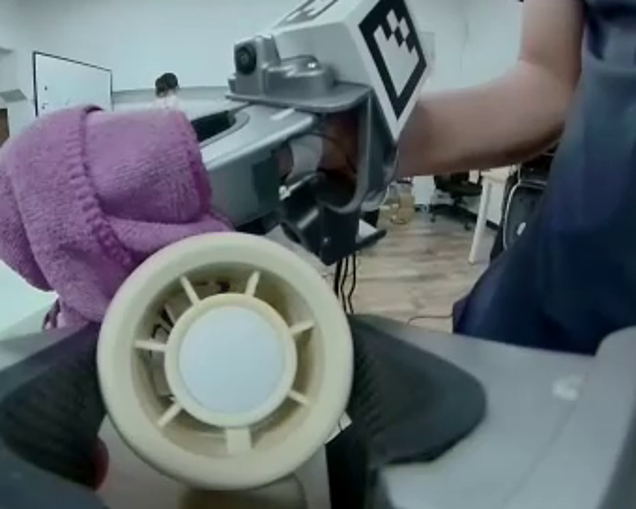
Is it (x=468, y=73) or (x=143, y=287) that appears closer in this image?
(x=143, y=287)

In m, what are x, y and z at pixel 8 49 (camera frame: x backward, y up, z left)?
(-1.295, 2.184, 3.316)

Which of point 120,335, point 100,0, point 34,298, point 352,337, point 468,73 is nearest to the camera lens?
point 120,335

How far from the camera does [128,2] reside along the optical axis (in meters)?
1.77

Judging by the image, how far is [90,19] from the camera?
5.565ft

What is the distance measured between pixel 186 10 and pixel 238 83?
132.28 inches

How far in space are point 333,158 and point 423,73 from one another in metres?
0.07

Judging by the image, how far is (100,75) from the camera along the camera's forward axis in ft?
6.23

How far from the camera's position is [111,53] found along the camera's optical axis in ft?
6.51

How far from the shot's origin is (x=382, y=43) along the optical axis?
4.23 inches

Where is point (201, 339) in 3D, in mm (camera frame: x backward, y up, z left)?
(-69, -23, 28)

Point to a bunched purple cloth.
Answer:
(92,204)

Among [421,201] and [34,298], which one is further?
[421,201]

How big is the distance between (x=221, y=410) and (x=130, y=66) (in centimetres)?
351.4

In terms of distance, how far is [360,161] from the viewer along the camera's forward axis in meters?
0.12

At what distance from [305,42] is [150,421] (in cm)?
15.8

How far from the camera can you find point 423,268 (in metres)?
2.46

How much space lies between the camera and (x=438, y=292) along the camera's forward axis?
216.1cm

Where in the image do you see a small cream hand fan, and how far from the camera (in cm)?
[227, 360], 7.1 cm
